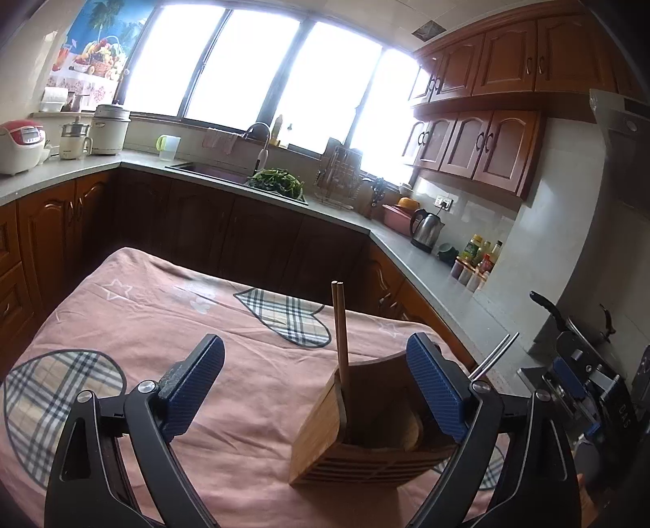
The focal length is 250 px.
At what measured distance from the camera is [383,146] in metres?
1.839

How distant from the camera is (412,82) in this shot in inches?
56.36

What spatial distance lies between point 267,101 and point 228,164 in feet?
1.941

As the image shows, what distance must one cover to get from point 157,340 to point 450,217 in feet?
5.452

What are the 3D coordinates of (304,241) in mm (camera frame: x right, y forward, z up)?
(-43, 1300, 132)

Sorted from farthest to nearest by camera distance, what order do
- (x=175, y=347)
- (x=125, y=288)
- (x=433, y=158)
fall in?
(x=433, y=158) → (x=125, y=288) → (x=175, y=347)

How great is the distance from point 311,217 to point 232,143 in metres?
0.834

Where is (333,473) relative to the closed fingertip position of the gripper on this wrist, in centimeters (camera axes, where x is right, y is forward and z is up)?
(2.0, 4.3, -15.7)

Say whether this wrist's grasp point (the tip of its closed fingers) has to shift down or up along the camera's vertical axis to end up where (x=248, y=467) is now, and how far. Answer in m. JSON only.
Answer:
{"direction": "down", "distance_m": 0.176}

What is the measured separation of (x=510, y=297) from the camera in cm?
71.3

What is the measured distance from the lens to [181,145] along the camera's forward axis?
1453 millimetres

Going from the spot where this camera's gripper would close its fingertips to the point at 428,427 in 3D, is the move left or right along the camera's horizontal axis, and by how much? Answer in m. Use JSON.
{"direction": "right", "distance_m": 0.112}

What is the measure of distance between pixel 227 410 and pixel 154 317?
0.189 metres

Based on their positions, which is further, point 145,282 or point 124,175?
point 124,175

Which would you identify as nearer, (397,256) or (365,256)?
(397,256)

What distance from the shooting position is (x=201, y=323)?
364mm

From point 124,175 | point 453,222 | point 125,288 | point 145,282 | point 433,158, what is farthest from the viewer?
point 453,222

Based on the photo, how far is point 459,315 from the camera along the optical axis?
0.647 m

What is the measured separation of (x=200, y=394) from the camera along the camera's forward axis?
3.31 inches

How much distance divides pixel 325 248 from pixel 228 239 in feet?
1.674

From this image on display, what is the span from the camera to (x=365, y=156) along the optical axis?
1848 millimetres

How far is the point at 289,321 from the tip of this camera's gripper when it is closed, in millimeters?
340

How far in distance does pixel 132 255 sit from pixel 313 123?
171.3cm

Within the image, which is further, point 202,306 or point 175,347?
point 202,306

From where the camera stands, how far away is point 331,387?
193 mm

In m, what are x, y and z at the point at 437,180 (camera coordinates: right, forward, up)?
(0.937, 1.646, 0.647)

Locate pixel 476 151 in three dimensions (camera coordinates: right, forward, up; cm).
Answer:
(80.0, 93.8, 56.3)
